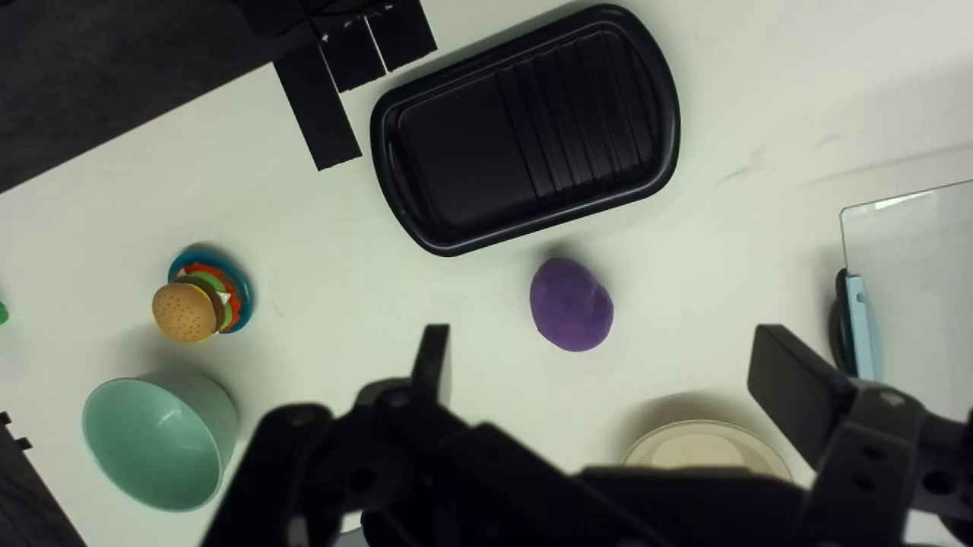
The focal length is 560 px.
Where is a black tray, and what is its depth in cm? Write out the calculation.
Location: (524, 129)
Edges: (385, 197), (673, 79)
Size in the image = √((673 - 385)² + (197 - 79)²) = 311 px
Actual size ≈ 26.2 cm
Distance from the camera = focal length × actual size / size in the image = 560 × 26.2 / 311 = 47.2 cm
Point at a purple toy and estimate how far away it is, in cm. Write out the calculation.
Location: (572, 306)
Edges: (536, 273), (604, 340)
Size in the image = √((604 - 536)² + (340 - 273)²) = 95 px
Actual size ≈ 8.2 cm
Distance from the camera = focal length × actual size / size in the image = 560 × 8.2 / 95 = 48.3 cm
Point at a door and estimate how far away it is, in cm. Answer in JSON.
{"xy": [927, 282], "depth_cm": 45.8}
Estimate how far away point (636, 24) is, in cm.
42.2
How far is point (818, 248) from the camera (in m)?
0.47
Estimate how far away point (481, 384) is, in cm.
58.5
